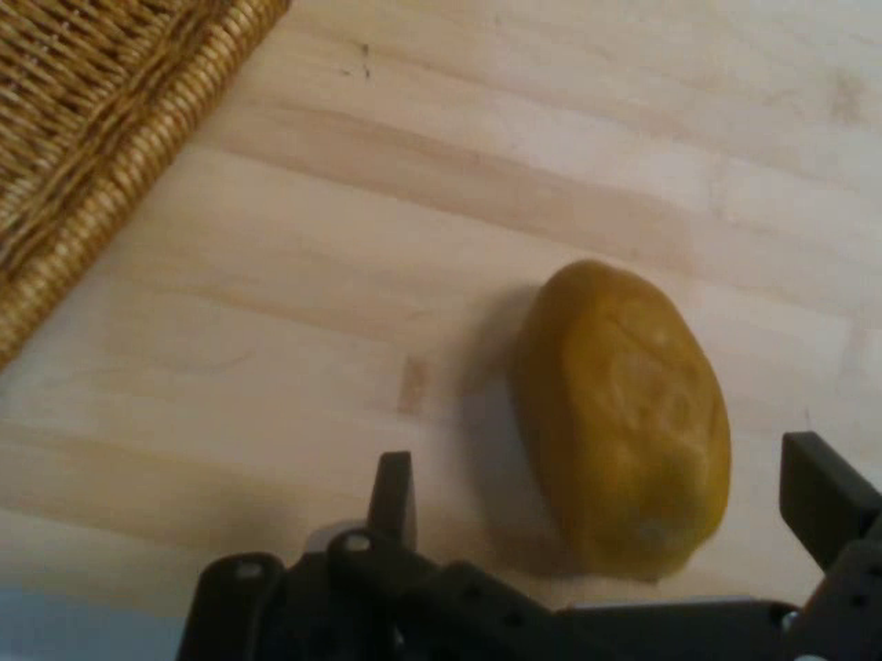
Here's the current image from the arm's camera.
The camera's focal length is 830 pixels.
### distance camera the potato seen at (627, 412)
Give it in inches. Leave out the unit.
8.5

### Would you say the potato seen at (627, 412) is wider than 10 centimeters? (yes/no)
no

